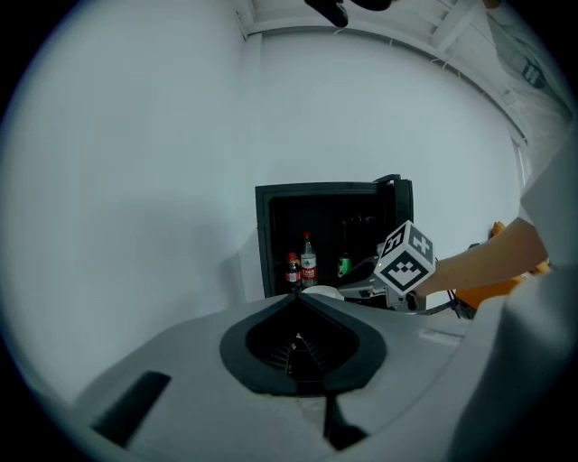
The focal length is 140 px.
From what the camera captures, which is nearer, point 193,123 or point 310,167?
point 193,123

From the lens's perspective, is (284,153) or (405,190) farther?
(284,153)

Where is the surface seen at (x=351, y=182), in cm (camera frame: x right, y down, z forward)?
(15.6, -12.2, 32.4)

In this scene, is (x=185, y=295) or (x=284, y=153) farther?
(x=284, y=153)

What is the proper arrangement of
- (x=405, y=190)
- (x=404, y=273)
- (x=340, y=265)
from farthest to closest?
(x=340, y=265), (x=405, y=190), (x=404, y=273)

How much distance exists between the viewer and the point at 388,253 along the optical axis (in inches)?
7.01

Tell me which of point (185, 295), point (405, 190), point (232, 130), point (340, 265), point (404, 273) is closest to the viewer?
point (404, 273)

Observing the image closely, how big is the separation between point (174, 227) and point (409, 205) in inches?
25.98

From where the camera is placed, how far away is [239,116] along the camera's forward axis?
0.674 metres

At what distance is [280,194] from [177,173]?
0.352 meters

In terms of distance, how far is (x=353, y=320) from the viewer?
2.54 inches

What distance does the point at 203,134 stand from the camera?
1.442 ft

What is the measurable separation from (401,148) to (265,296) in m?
1.116

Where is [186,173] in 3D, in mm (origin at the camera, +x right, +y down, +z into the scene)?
(-362, -195, 384)

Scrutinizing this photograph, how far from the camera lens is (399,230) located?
7.76 inches

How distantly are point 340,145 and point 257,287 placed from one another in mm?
959

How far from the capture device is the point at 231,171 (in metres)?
0.687

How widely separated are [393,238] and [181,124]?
67.9 cm

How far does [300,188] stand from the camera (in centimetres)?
33.1

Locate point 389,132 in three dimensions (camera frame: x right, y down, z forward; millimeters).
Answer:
(643, -639, 659)

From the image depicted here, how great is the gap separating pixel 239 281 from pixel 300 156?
31.31 inches

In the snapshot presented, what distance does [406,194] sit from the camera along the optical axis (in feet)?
0.891

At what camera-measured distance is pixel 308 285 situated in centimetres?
53.2
